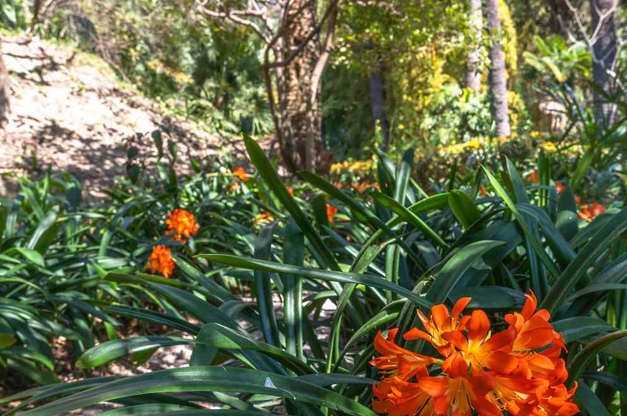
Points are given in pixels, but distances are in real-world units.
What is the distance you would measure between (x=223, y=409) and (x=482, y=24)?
9253 mm

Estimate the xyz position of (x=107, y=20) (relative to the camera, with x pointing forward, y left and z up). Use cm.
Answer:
(1457, 460, 421)

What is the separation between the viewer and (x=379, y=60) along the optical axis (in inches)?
337

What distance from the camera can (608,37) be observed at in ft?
31.5

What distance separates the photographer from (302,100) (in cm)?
697

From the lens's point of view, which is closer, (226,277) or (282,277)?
(282,277)

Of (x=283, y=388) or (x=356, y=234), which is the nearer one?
(x=283, y=388)

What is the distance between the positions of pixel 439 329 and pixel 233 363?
1305 mm

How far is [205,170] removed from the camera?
5.78 metres

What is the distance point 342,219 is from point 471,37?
5737 mm

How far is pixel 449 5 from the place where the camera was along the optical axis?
288 inches

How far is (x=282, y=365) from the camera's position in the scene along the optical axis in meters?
1.22

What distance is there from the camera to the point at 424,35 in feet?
26.0

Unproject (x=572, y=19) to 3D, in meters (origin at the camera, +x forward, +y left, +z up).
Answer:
(12.99, -5.66, 4.13)

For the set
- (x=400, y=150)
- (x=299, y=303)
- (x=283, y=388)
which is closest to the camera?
(x=283, y=388)

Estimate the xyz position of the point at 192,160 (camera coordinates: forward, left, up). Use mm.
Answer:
(5043, 961, 377)

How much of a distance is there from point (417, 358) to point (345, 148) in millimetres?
12398

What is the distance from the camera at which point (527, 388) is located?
0.64m

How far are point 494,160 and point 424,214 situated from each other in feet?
12.9

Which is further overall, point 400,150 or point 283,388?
point 400,150

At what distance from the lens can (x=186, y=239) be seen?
375cm

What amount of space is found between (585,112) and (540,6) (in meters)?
11.9

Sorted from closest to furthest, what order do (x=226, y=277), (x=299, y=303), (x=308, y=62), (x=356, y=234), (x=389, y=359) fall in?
(x=389, y=359), (x=299, y=303), (x=356, y=234), (x=226, y=277), (x=308, y=62)
